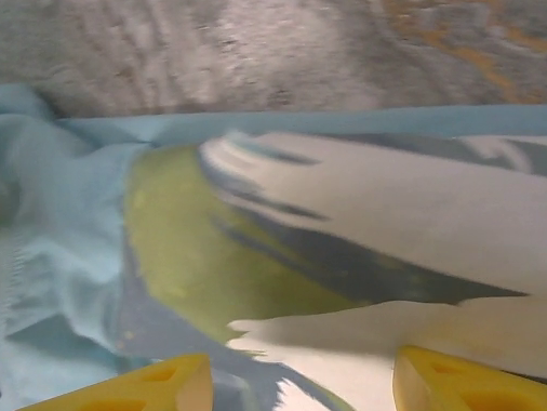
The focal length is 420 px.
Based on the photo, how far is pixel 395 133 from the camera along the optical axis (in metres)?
0.10

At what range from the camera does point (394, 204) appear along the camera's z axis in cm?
9.5

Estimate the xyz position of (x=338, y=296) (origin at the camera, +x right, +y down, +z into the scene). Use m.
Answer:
(0.016, 0.022, 0.103)

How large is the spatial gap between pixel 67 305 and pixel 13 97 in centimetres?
10.3

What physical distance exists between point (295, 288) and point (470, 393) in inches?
1.93

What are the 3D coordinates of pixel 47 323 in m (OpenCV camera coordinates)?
(-0.098, 0.051, 0.187)

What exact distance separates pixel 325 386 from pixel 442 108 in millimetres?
77

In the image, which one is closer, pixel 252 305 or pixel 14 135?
pixel 252 305

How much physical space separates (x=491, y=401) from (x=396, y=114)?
0.07m

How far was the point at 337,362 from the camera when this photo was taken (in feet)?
0.34

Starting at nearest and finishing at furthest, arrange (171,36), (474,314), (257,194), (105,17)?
(474,314) → (257,194) → (171,36) → (105,17)

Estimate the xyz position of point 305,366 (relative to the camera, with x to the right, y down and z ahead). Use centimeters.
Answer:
(0.8, 4.2, 11.0)

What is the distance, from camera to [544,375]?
80mm

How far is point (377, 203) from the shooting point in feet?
0.32

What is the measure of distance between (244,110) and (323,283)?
6.6 centimetres

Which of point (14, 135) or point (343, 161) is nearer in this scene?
point (343, 161)

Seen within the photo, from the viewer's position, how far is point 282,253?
10.9 cm

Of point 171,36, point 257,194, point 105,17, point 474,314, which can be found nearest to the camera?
point 474,314

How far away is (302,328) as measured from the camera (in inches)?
4.24

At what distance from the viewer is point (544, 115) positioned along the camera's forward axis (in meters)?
0.09

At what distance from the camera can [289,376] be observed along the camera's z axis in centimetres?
11.9

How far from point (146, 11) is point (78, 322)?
12.8 centimetres

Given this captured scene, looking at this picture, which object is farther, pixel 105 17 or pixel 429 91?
pixel 105 17
